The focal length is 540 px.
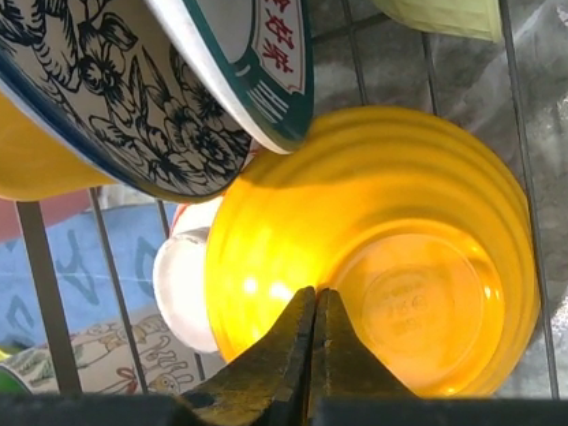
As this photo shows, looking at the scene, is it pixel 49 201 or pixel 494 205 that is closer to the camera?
pixel 494 205

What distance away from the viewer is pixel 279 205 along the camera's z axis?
0.566ft

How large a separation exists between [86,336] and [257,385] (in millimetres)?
260

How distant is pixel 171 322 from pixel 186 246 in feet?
0.11

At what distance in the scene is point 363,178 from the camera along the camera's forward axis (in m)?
0.17

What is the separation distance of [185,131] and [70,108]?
0.163ft

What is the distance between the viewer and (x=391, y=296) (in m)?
0.15

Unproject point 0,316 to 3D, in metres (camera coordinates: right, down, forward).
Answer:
(-0.279, 0.102, 0.552)

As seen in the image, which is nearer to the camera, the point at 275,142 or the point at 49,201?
the point at 275,142

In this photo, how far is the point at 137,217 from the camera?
0.37m

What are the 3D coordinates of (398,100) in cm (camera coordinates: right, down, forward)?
(4.9, -4.8, 22.8)

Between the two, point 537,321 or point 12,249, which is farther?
point 12,249

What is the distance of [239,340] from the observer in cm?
17.4

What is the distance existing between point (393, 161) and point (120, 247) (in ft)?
0.89

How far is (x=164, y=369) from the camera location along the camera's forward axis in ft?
1.01

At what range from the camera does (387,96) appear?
9.09 inches

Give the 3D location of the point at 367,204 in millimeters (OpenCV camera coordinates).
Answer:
(25, -3, 160)

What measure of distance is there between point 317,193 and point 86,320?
1.103 feet

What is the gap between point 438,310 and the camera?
0.16 metres

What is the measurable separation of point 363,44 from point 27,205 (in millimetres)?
161

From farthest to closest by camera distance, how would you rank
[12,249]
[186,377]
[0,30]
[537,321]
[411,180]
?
[12,249] > [186,377] > [537,321] > [411,180] > [0,30]

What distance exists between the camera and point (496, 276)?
6.18 inches

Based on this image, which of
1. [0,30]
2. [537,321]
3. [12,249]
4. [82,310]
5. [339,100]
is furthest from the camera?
[12,249]
